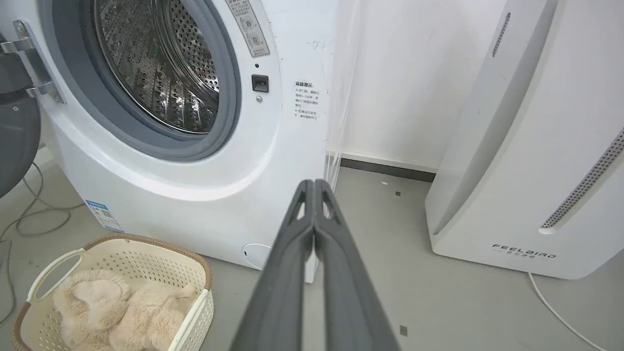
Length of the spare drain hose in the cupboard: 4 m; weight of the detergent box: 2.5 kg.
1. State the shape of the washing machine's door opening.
The door opening is round.
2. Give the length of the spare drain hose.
The spare drain hose is 4 m long.
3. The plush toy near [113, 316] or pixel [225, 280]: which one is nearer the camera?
the plush toy near [113, 316]
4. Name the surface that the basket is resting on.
A grey floor.
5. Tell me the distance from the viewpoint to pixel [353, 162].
Roughly 38.3 inches from the viewpoint.
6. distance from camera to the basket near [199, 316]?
16.2 inches from the camera.
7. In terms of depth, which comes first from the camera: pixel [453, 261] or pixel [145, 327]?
Pretty sure it's pixel [145, 327].
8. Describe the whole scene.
A white front-loading washing machine stands with its door open, showing an empty metal drum. In front of it on the floor is a cream basket holding a fluffy, pale pinkish-beige item, and a white appliance stands to the right. Dark gripper fingers reach in from the bottom of the view.
